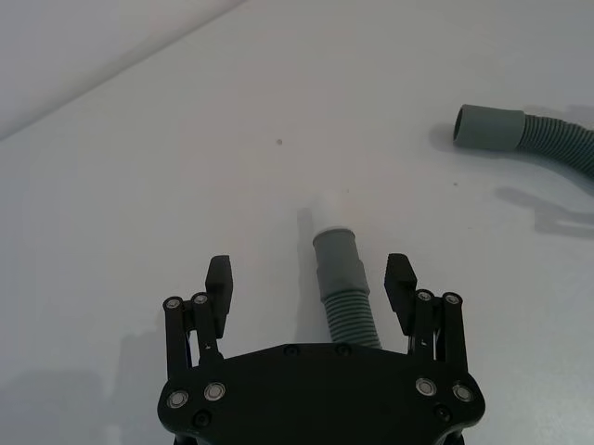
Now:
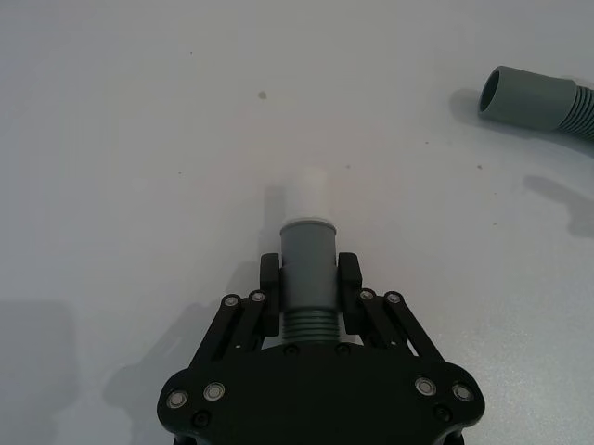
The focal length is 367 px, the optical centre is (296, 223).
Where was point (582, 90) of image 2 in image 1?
[530, 117]
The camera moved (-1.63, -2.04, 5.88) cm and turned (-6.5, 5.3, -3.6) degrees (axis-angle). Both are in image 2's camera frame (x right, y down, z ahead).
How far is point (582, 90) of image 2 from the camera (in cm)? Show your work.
Match in image 1: (530, 117)
Lens distortion: small
Corrected for the turn = (530, 117) rotated by (6.5, -5.3, 3.6) degrees = (499, 91)
Shift in x = 499 − 582 = -83 px
Pixels from centre = 499 − 296 = 203 px
Depth = (focal length × move right − pixels from centre × move ahead) / shift = (367 × (-1.63) − 203 × 5.88) / (-83) = (-598.21 − 1193.64) / (-83) = -1791.85 / (-83) = 21.6 cm
